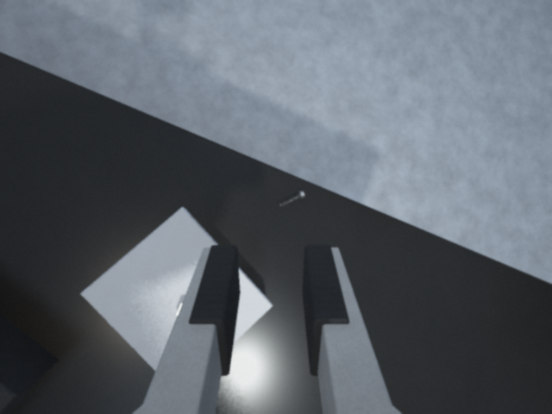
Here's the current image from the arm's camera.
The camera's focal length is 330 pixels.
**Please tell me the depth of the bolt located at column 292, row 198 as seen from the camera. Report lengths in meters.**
0.239 meters

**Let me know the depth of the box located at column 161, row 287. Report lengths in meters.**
0.195 meters

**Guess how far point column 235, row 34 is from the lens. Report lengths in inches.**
40.8 inches

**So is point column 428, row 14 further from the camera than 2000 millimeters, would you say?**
no

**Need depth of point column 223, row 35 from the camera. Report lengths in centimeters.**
102.8 centimeters

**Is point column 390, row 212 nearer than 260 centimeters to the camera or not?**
yes

